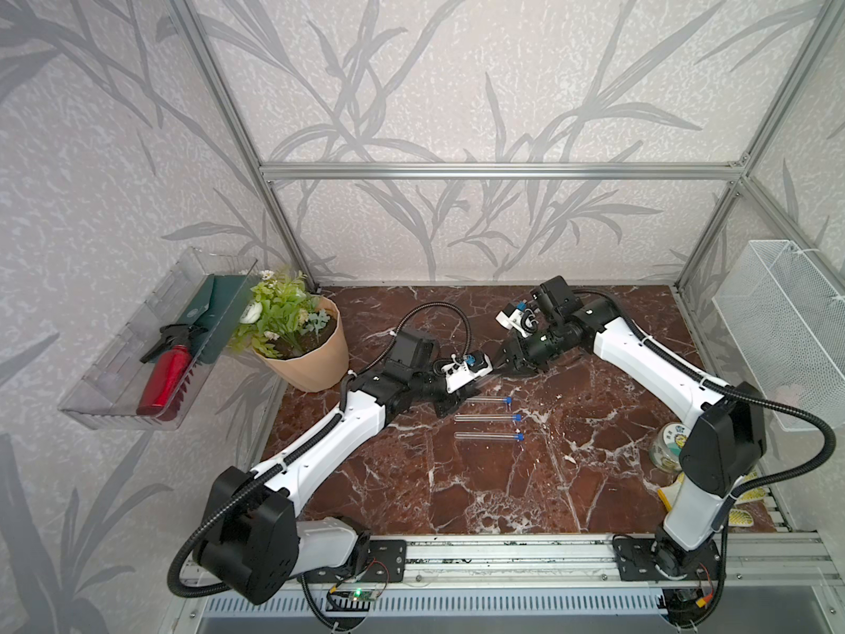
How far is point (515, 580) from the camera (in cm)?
74.0
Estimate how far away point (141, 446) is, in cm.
65.8
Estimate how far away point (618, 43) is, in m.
0.776
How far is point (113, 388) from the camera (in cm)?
60.3
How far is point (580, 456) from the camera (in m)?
0.886
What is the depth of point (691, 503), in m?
0.575
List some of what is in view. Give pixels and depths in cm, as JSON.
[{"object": "terracotta pot with green plant", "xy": [294, 330], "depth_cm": 87.9}, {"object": "white wire mesh basket", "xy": [826, 368], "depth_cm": 61.8}, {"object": "red spray bottle", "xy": [166, 384], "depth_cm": 58.7}]
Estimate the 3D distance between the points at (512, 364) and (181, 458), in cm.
65.6
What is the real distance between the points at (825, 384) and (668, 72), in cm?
67.4
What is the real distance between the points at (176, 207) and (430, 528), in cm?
79.2
